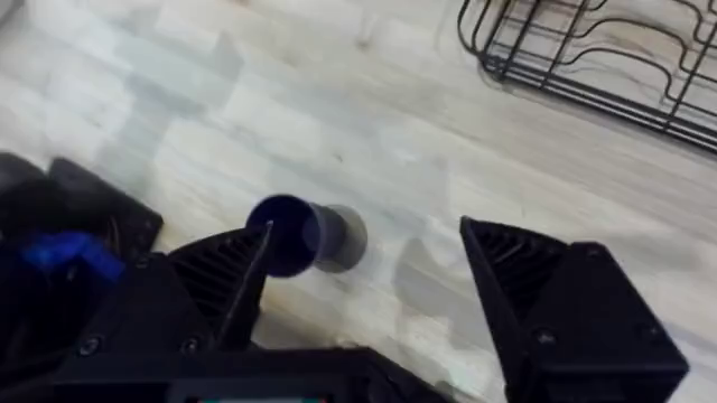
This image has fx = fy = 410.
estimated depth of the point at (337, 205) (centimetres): 46.1
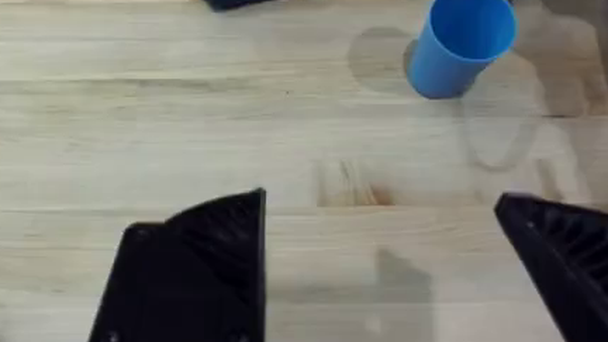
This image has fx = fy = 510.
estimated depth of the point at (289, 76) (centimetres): 53.8
